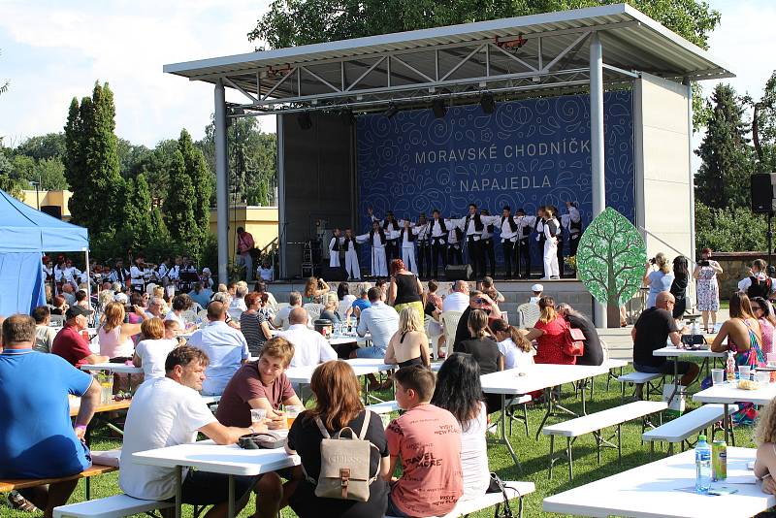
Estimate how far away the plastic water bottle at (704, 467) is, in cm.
390.2
